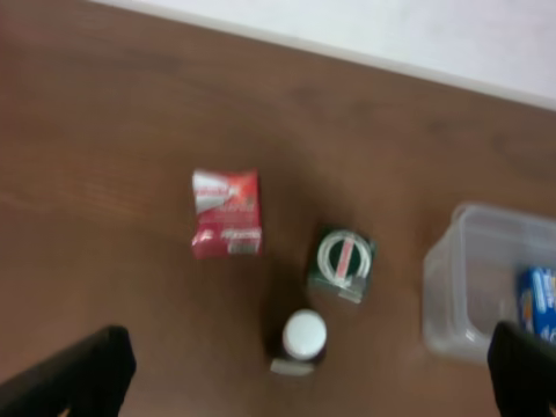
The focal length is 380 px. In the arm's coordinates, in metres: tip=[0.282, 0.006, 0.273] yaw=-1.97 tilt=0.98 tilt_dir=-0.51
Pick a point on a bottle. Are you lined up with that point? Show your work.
Bottle: at (297, 351)
Going straight down, the gripper lands at: (248, 397)
Error right in the image ≈ 0.027 m
Error up in the image ≈ 0.026 m
Image right, in the arm's axes = (cos(yaw), sin(yaw)) = (cos(-1.97), sin(-1.97)) = (-0.389, -0.921)
Image up, in the arm's axes = (-sin(yaw), cos(yaw)) = (0.921, -0.389)
Move = error right · image right + error up · image up = 0.027 · (-0.389, -0.921) + 0.026 · (0.921, -0.389) = (0.013, -0.035) m
Target = tip + move = (0.282, 0.006) + (0.013, -0.035) = (0.295, -0.029) m
Distance to move = √(0.013² + (-0.035)²) = 0.037 m
Lined up (within 0.02 m)? 0.037 ≥ 0.02, so no
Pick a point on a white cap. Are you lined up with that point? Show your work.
White cap: at (305, 330)
Going straight down, the gripper lands at: (248, 397)
Error right in the image ≈ 0.033 m
Error up in the image ≈ 0.039 m
Image right, in the arm's axes = (cos(yaw), sin(yaw)) = (cos(-1.97), sin(-1.97)) = (-0.389, -0.921)
Image up, in the arm's axes = (-sin(yaw), cos(yaw)) = (0.921, -0.389)
Move = error right · image right + error up · image up = 0.033 · (-0.389, -0.921) + 0.039 · (0.921, -0.389) = (0.023, -0.046) m
Target = tip + move = (0.282, 0.006) + (0.023, -0.046) = (0.305, -0.040) m
Distance to move = √(0.023² + (-0.046)²) = 0.051 m
Lined up (within 0.02 m)? 0.051 ≥ 0.02, so no
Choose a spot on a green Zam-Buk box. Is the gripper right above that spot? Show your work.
Green Zam-Buk box: at (343, 253)
Going straight down, the gripper lands at: (248, 397)
Error right in the image ≈ 0.087 m
Error up in the image ≈ 0.136 m
Image right, in the arm's axes = (cos(yaw), sin(yaw)) = (cos(-1.97), sin(-1.97)) = (-0.389, -0.921)
Image up, in the arm's axes = (-sin(yaw), cos(yaw)) = (0.921, -0.389)
Move = error right · image right + error up · image up = 0.087 · (-0.389, -0.921) + 0.136 · (0.921, -0.389) = (0.091, -0.133) m
Target = tip + move = (0.282, 0.006) + (0.091, -0.133) = (0.373, -0.127) m
Distance to move = √(0.091² + (-0.133)²) = 0.161 m
Lined up (within 0.02 m)? 0.161 ≥ 0.02, so no
